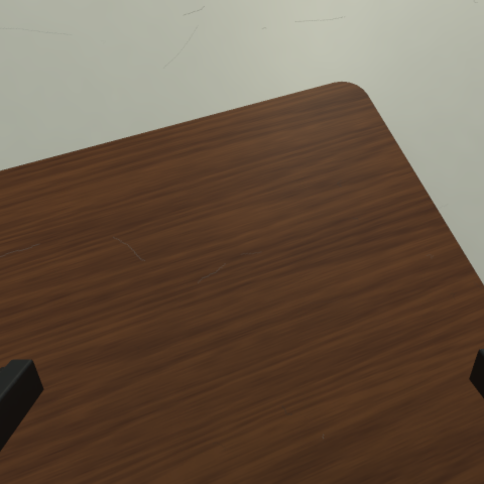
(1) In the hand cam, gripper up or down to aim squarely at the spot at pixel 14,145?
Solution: Up in the wrist-cam view.
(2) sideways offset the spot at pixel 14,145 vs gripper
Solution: Looks like 136 mm left.
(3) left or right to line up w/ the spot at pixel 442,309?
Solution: It's right for the spot at pixel 442,309.
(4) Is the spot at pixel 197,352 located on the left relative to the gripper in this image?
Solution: yes
